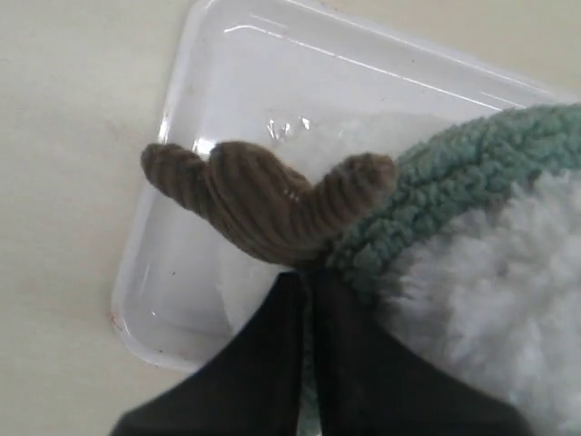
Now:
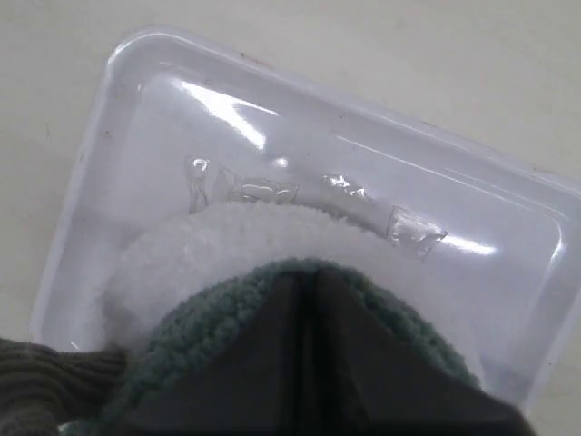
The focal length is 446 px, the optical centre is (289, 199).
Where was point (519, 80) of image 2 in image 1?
[545, 42]
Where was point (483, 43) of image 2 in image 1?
[512, 13]
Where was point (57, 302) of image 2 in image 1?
[143, 317]
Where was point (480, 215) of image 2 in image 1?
hidden
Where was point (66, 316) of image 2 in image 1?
[155, 331]
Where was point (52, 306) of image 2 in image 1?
[138, 323]
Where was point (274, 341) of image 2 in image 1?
on the gripper
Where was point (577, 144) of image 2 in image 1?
out of view
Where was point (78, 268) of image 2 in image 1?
[163, 277]
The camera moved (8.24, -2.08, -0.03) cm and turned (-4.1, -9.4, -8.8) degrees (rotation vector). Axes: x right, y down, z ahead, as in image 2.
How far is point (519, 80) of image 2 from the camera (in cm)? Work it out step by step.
In image 1: (545, 42)
Lens distortion: small
Corrected for the turn = (545, 42) rotated by (4.1, 9.4, 8.8) degrees = (691, 37)
Parallax in x = 691 − 519 = 172 px
Pixels from centre = 691 − 289 = 402 px
Depth = (focal length × move right − pixels from centre × move ahead) / parallax = (446 × 8.24 − 402 × (-0.03)) / 172 = (3675.04 − (-12.06)) / 172 = 3687.1 / 172 = 21.4 cm
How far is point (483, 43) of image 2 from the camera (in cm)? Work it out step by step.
In image 1: (512, 13)
Lens distortion: small
Corrected for the turn = (512, 13) rotated by (4.1, 9.4, 8.8) degrees = (656, -1)
Parallax in x = 656 − 483 = 173 px
Pixels from centre = 656 − 289 = 367 px
Depth = (focal length × move right − pixels from centre × move ahead) / parallax = (446 × 8.24 − 367 × (-0.03)) / 173 = (3675.04 − (-11.01)) / 173 = 3686.05 / 173 = 21.3 cm
